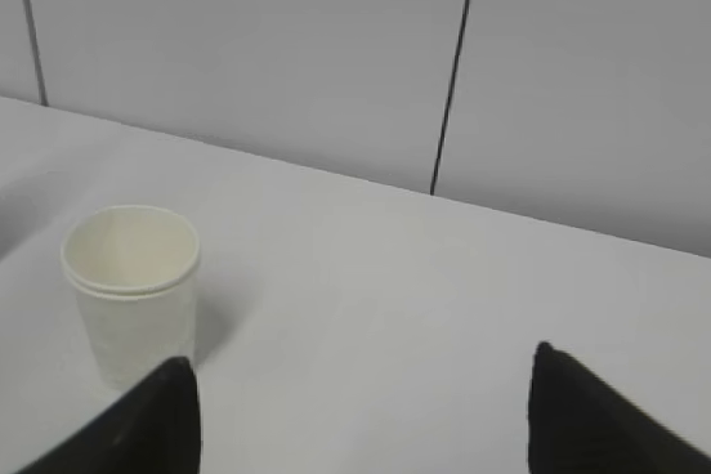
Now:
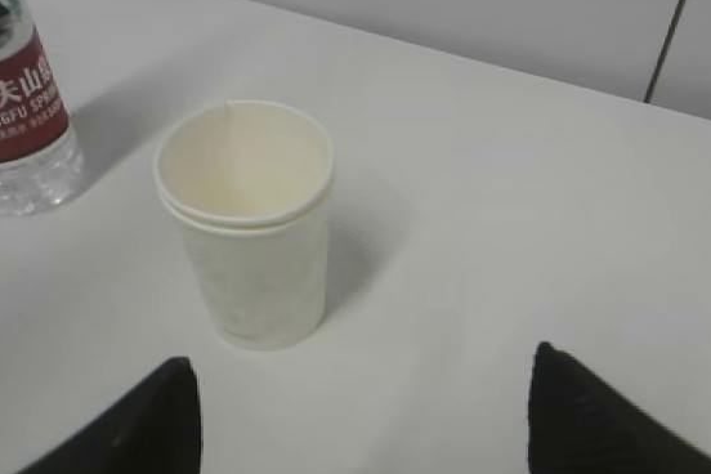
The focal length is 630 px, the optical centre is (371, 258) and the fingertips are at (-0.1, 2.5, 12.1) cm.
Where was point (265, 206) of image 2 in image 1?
[147, 279]
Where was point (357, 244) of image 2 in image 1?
[218, 307]
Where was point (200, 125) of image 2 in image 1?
[92, 223]
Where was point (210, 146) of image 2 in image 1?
[102, 237]
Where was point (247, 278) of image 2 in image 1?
[138, 331]
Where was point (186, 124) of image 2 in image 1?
[82, 222]
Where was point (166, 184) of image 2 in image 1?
[71, 264]
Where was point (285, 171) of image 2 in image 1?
[160, 254]
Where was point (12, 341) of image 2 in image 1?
out of view
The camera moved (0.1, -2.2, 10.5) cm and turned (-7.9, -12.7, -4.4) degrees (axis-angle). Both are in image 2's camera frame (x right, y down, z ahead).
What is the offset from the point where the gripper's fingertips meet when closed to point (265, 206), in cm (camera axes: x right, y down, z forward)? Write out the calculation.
Match in image 1: (147, 279)
Lens distortion: small, but the point shifts too little to triangulate reliably
Depth ≈ 28.6 cm
Right of the camera = (x - centre x) * depth / focal length = (265 - 371) * 28.6 / 630 = -4.8 cm
Down from the camera = (y - centre y) * depth / focal length = (206 - 258) * 28.6 / 630 = -2.4 cm
From the fingertips = (right, down, depth) - fingertips = (-4.8, -2.4, 28.6) - (-0.1, 2.5, 12.1) = (-4.7, -4.9, 16.5) cm
If I closed now, would that point be between the fingertips? no
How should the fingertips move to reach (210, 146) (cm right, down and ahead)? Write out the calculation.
Match in image 1: (102, 237)
Lens distortion: small
Without the rotation = (102, 237) rotated by (7.9, 12.7, 4.4) degrees = (258, 139)
Shift in x = 258 - 210 = 48 px
Pixels from centre = 258 - 371 = -113 px
Depth = (focal length * move right - pixels from centre * move ahead) / shift = (630 * 0.1 - (-113) * 10.5) / 48 = (63 - (-1186.5)) / 48 = 1249.5 / 48 = 26.0 cm
Right of the camera = (x - centre x) * depth / focal length = (210 - 371) * 26.0 / 630 = -6.6 cm
Down from the camera = (y - centre y) * depth / focal length = (146 - 258) * 26.0 / 630 = -4.6 cm
From the fingertips = (right, down, depth) - fingertips = (-6.6, -4.6, 26.0) - (-0.1, 2.5, 12.1) = (-6.5, -7.1, 13.9) cm
If I closed now, would that point be between the fingertips? no
